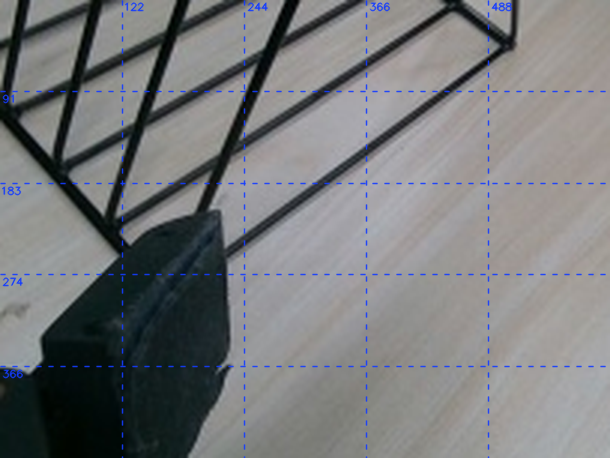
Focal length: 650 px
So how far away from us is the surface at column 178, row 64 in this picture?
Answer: 27.6 cm
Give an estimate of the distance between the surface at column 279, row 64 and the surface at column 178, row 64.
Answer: 4.2 cm
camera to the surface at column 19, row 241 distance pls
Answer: 23.2 cm
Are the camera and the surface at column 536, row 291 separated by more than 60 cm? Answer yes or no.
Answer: No
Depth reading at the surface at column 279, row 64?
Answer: 28.0 cm
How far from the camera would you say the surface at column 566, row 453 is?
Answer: 20.6 cm
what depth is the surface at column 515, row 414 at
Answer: 21.1 cm
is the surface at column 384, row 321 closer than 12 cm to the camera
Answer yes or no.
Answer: No
